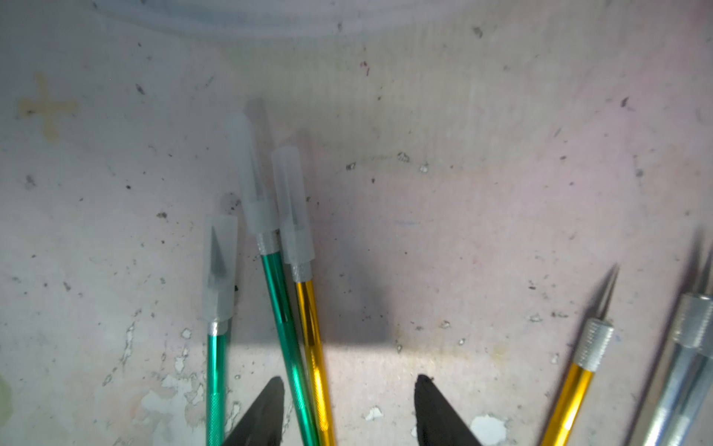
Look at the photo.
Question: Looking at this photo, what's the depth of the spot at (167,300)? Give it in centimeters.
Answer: From the lens, the spot at (167,300) is about 11 centimeters away.

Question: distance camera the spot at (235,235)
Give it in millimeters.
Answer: The camera is separated from the spot at (235,235) by 103 millimeters.

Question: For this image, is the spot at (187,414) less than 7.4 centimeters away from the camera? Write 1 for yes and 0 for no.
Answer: 0

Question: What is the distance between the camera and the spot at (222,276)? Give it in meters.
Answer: Along the camera's viewing axis, the spot at (222,276) is 0.11 meters out.

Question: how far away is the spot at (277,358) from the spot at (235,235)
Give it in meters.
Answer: Between the spot at (235,235) and the spot at (277,358), the distance is 0.05 meters.

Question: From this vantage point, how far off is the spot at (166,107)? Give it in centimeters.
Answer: The range from the camera to the spot at (166,107) is 9 centimeters.

